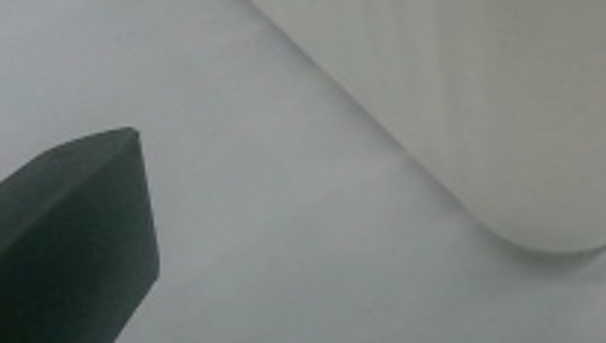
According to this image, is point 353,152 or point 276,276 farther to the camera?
point 353,152

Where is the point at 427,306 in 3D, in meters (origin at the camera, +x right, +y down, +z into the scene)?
(0.028, 0.030, 0.139)

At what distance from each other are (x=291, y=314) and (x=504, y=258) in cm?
5.0

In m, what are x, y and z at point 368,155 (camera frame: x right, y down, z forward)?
(0.018, -0.004, 0.172)

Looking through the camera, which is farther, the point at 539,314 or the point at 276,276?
the point at 276,276

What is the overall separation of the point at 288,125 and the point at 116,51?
2.97 inches

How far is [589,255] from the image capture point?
0.137 meters

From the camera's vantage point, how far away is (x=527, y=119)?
0.100 metres

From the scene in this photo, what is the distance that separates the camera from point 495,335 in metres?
0.131

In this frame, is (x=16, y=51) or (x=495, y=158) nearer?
(x=495, y=158)

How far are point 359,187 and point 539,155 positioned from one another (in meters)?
0.065

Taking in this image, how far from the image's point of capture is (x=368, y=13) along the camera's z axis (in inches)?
5.14

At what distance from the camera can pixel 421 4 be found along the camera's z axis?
0.107m

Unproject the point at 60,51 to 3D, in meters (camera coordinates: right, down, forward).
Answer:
(-0.080, -0.041, 0.233)

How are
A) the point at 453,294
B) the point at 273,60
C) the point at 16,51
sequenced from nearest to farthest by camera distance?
the point at 453,294 < the point at 273,60 < the point at 16,51

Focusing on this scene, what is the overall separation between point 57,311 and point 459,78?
7.1 cm

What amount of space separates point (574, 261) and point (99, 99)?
0.150 m

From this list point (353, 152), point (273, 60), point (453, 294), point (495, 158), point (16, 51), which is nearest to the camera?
point (495, 158)

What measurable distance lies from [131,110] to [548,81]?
0.469 feet

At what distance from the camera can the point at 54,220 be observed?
0.258 feet

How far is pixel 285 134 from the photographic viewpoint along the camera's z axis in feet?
0.602

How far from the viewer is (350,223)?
159 mm

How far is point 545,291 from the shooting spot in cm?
13.5
